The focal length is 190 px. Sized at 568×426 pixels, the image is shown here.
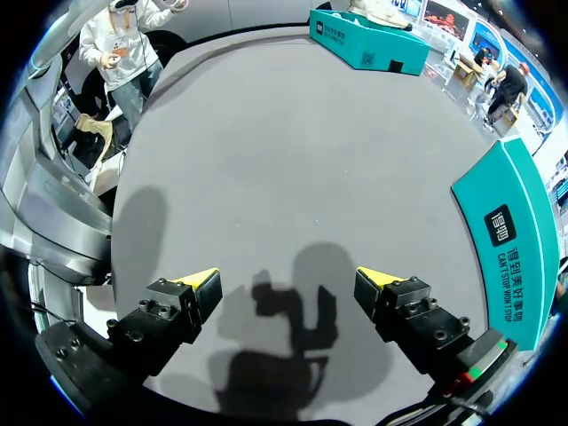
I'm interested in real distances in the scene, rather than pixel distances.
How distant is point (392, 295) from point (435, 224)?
0.796 feet

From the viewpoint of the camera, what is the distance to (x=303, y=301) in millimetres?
193

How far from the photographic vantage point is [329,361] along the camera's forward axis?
0.518 ft

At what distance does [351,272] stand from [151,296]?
0.202 m

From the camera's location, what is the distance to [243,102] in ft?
1.115

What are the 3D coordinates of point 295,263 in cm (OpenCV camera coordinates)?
(0.9, 6.9, 21.2)

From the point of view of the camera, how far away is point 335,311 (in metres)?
0.186

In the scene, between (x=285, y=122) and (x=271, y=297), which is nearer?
(x=271, y=297)

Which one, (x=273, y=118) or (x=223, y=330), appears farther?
(x=273, y=118)

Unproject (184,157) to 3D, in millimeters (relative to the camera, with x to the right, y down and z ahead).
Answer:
(-180, -81, 285)

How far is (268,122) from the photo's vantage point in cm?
30.9

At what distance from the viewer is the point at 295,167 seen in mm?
267

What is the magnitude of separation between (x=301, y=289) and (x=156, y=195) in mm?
263

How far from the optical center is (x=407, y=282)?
0.067m

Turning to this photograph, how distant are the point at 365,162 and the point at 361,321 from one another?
22.4cm

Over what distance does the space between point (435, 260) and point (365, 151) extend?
0.204 meters

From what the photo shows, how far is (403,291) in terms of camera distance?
61mm

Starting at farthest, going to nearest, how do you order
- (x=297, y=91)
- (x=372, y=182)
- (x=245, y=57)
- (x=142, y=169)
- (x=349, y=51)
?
(x=245, y=57) → (x=349, y=51) → (x=297, y=91) → (x=142, y=169) → (x=372, y=182)

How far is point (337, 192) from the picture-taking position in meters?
0.249

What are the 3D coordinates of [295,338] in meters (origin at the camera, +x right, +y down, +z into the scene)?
(0.008, 0.152, 0.174)

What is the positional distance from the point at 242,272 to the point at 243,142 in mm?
200

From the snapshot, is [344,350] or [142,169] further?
[142,169]

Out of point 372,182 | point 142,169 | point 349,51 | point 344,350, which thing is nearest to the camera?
point 344,350
